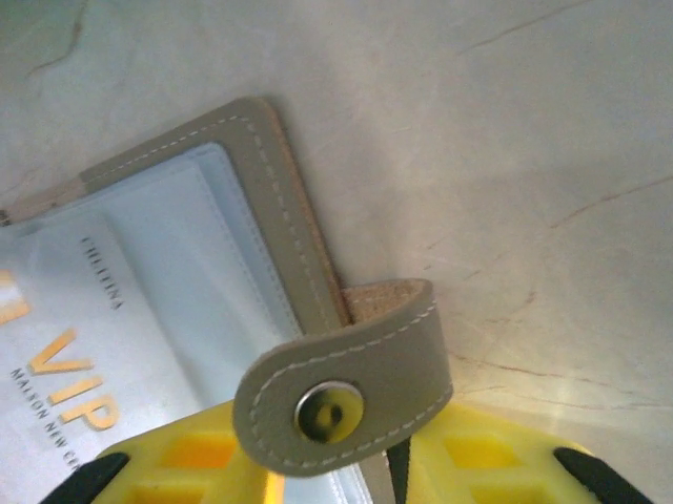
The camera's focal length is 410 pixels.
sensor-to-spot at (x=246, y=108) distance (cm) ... 7.3
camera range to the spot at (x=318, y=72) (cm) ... 6.8
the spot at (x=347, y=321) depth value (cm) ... 8.3
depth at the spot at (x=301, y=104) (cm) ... 7.2
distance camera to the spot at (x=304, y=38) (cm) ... 6.7
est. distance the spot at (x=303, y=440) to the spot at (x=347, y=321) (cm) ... 2.6
